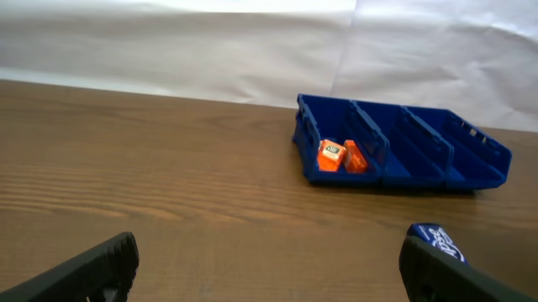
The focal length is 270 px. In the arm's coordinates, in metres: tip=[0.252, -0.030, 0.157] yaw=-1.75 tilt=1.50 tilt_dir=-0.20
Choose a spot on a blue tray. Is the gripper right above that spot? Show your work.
Blue tray: pixel (419, 180)
Where the gripper would land: below the picture
Gap right in the picture ≈ 0.229 m
Gap up in the picture ≈ 0.260 m
Picture right, in the arm's axes = (cos(yaw), sin(yaw)) = (cos(-1.75), sin(-1.75)) = (-0.178, -0.984)
Picture up, in the arm's axes = (-sin(yaw), cos(yaw)) = (0.984, -0.178)
Move = gap right × picture right + gap up × picture up = 0.229 × (-0.178, -0.984) + 0.260 × (0.984, -0.178) = (0.215, -0.272) m
Goal = tip + move = (0.252, -0.030) + (0.215, -0.272) = (0.467, -0.302) m
Length of the move = √(0.215² + (-0.272)²) = 0.347 m
Lined up (within 0.02 m)? 0.347 ≥ 0.02, so no
